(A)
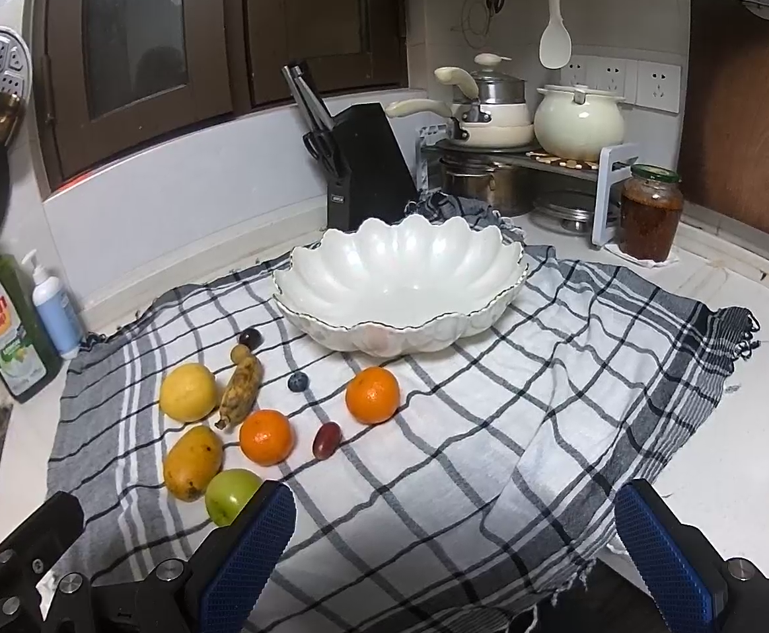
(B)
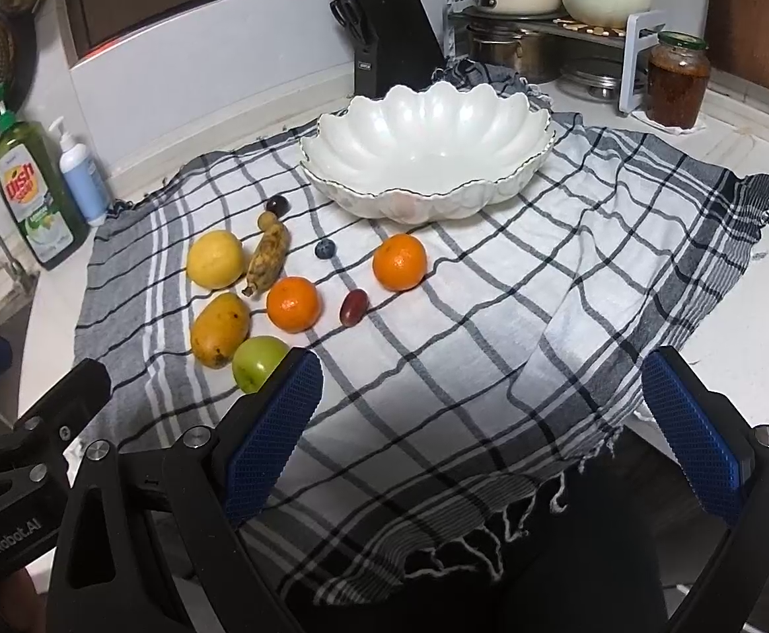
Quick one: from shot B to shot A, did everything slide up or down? Down.
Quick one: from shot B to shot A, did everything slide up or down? Down.
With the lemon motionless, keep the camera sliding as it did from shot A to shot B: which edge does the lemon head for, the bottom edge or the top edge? The top edge.
